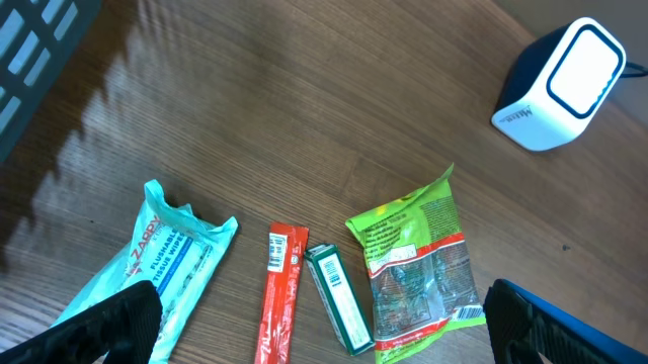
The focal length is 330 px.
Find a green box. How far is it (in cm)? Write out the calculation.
Position in the image: (327, 269)
Endpoints: (324, 305), (354, 293)
Span in the image = √((354 - 324)² + (305 - 293)²) = 32 px
Physical span ≈ 2.7 cm
Distance = focal length × physical span / span in the image = 330 × 2.7 / 32 = 27.8 cm
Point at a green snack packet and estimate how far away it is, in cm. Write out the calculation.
Position in the image: (408, 234)
Endpoints: (400, 199), (431, 343)
Span in the image = √((431 - 400)² + (343 - 199)²) = 147 px
Physical span ≈ 14.3 cm
Distance = focal length × physical span / span in the image = 330 × 14.3 / 147 = 32.1 cm
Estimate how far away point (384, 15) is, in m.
0.37
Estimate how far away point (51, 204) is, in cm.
24.6
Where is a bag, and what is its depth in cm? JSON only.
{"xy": [172, 254], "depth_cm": 24.2}
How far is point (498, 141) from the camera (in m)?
0.40
